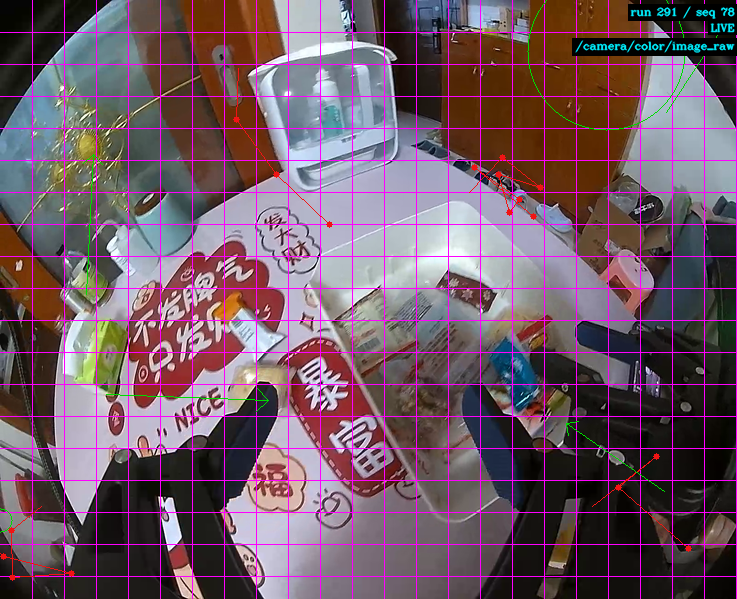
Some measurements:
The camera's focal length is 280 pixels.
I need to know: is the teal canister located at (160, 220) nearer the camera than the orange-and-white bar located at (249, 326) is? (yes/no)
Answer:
No
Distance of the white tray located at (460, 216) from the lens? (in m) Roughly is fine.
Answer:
From where the picture was taken, the white tray located at (460, 216) is about 0.38 meters away.
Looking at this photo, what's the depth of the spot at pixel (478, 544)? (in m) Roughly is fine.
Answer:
Seen from the camera, the spot at pixel (478, 544) lies at a depth of 0.22 meters.
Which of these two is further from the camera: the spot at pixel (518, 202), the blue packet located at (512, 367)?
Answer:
Comparing how far the spot at pixel (518, 202) and the blue packet located at (512, 367) are from the camera, the farther is the spot at pixel (518, 202).
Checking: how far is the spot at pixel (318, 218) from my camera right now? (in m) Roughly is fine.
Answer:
The camera sees the spot at pixel (318, 218) at a depth of 0.52 meters.
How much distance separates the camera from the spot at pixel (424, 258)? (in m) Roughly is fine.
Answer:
The estimated depth of the spot at pixel (424, 258) from the camera is 0.42 meters.
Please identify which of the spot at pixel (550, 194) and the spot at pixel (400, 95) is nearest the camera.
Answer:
In the comparison between the spot at pixel (550, 194) and the spot at pixel (400, 95), the closer to the camera is the spot at pixel (550, 194).
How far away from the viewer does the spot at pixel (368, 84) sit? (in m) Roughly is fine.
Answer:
The depth of the spot at pixel (368, 84) is 0.42 meters.
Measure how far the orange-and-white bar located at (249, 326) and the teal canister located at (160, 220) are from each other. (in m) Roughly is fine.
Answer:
A straight line from the orange-and-white bar located at (249, 326) to the teal canister located at (160, 220) would be 0.35 meters long.
